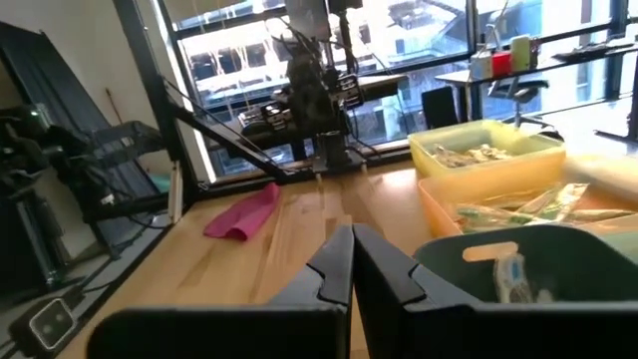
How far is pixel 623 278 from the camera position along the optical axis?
225mm

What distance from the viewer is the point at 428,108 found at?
11.886 feet

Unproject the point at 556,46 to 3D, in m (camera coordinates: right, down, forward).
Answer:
(2.650, -1.524, 3.658)

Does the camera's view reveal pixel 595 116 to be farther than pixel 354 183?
Yes

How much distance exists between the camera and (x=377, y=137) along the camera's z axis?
4045 millimetres

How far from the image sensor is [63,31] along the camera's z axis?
10.335 feet

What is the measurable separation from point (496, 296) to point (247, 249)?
352 mm

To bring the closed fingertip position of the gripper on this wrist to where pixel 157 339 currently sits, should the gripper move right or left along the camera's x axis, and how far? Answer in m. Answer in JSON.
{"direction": "left", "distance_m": 0.029}

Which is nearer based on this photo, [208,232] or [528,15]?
[208,232]

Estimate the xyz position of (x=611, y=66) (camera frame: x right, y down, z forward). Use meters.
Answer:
(3.232, -1.277, 3.610)

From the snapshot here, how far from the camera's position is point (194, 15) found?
3.387 metres

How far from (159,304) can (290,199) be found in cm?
31.9

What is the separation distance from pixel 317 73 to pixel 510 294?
0.453 m

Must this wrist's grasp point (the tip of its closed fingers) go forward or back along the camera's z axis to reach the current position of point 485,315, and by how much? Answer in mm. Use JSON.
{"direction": "back", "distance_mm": 75}

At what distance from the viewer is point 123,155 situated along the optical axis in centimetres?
86.2

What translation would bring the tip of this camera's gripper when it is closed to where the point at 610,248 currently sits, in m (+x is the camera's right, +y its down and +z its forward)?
(0.200, 0.033, 0.126)

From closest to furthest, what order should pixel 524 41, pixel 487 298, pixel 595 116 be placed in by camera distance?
pixel 487 298 → pixel 524 41 → pixel 595 116

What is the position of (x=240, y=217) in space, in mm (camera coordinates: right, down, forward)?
(-165, 75, 625)

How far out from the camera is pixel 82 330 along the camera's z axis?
395 mm

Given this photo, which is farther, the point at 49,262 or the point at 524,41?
the point at 49,262

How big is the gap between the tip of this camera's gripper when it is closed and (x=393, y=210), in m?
0.438

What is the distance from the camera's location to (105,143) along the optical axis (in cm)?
81.4

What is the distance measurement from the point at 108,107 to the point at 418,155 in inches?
151.21

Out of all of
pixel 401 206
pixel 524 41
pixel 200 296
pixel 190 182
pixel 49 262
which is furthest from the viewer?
pixel 49 262

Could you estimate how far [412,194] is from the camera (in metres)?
0.578

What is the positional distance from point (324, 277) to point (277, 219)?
533 millimetres

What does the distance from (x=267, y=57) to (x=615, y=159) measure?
348.4 cm
